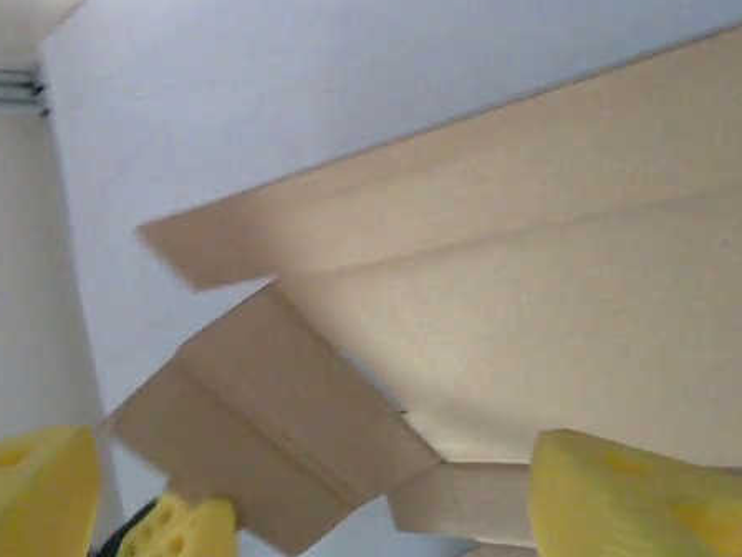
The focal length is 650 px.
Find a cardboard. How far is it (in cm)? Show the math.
Location: (259, 416)
Endpoints: (219, 494), (348, 365)
Span in pixels = √((348 − 219)² + (494 − 365)²) = 182 px
True span ≈ 9.2 cm
Depth = focal length × true span ÷ span in pixels = 650 × 9.2 ÷ 182 = 32.9 cm
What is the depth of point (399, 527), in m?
0.383
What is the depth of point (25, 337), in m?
0.737
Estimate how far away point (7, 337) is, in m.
0.723
